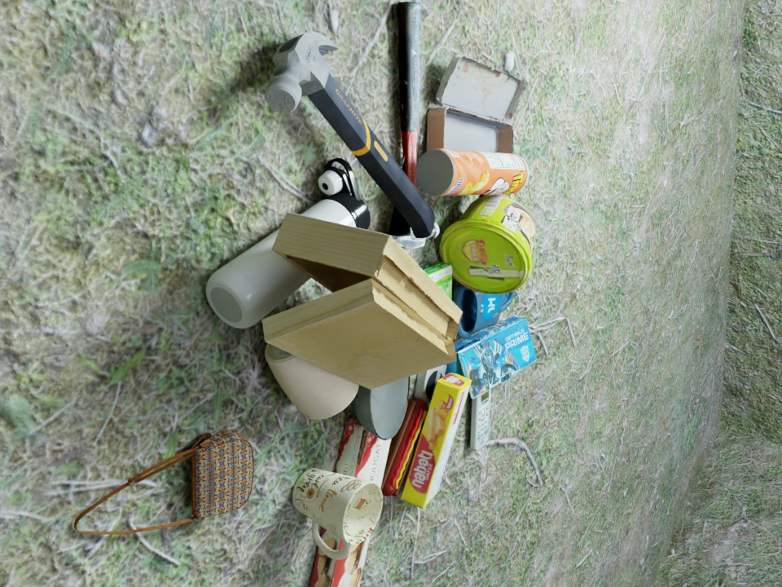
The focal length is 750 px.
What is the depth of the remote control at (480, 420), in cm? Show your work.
Edge pixels: (481, 394), (479, 450)
Real span across the line of sight ≈ 10.1 cm
Span in the image = √((481 − 479)² + (450 − 394)²) = 56 px
Depth = focal length × real span / span in the image = 750 × 10.1 / 56 = 135.3 cm
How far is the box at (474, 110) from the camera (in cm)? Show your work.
Edge pixels: (427, 109), (515, 109)
Real span across the line of sight ≈ 13.5 cm
Span in the image = 515 − 427 = 88 px
Depth = focal length × real span / span in the image = 750 × 13.5 / 88 = 115.1 cm
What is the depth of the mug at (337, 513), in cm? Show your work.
Edge pixels: (292, 503), (383, 503)
Real span across the line of sight ≈ 11.9 cm
Span in the image = 383 − 292 = 91 px
Depth = focal length × real span / span in the image = 750 × 11.9 / 91 = 98.1 cm
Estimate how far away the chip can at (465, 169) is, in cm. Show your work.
Edge pixels: (416, 172), (528, 172)
Real span across the line of sight ≈ 16.2 cm
Span in the image = 528 − 416 = 112 px
Depth = focal length × real span / span in the image = 750 × 16.2 / 112 = 108.5 cm
